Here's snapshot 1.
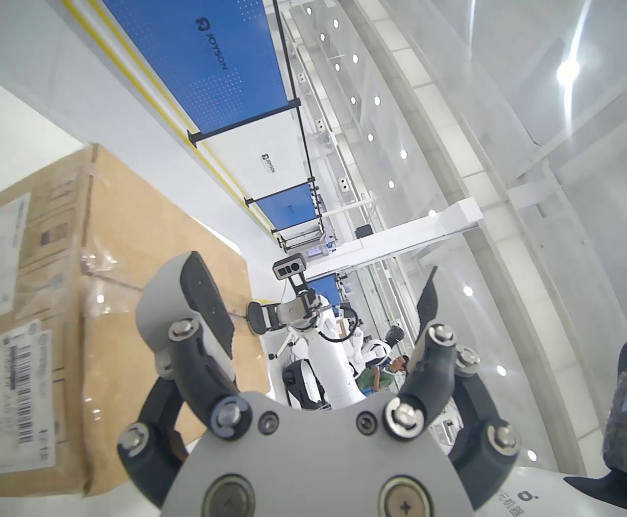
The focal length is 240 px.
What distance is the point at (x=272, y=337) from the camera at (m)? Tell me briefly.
Roughly 2.83 m from the viewpoint.
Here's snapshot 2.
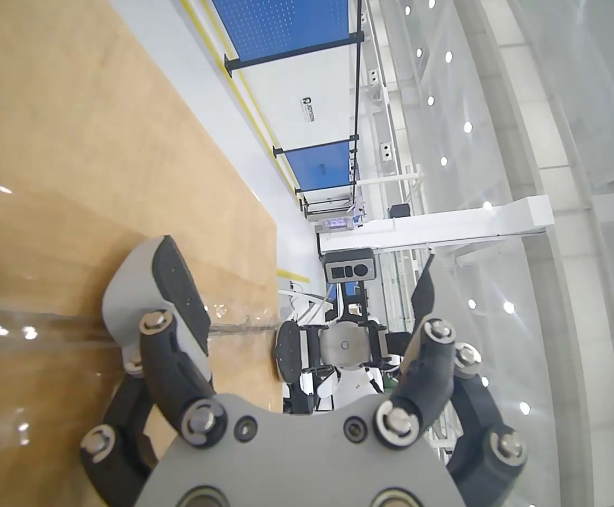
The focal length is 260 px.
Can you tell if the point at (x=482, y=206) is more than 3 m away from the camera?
yes
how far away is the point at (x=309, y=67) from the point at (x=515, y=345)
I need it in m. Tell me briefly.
Somewhere around 7.26 m.
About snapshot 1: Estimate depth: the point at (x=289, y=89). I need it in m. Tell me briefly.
Roughly 2.13 m.
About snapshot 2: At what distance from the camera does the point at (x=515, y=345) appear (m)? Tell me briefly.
I'd estimate 6.04 m.
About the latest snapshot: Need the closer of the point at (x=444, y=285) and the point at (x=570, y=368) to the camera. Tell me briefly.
The point at (x=444, y=285) is in front.
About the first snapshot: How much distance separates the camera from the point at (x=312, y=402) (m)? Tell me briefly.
The depth is 2.48 m.
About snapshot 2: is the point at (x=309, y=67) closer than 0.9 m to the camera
no
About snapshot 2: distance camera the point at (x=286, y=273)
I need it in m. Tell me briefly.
Somewhere near 3.61 m.
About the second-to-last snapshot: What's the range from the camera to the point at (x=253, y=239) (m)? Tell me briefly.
Somewhere near 3.50 m.
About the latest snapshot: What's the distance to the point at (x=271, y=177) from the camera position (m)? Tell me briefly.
Roughly 3.31 m from the viewpoint.
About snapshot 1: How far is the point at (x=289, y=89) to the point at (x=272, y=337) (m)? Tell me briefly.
Best guess: 2.65 m.
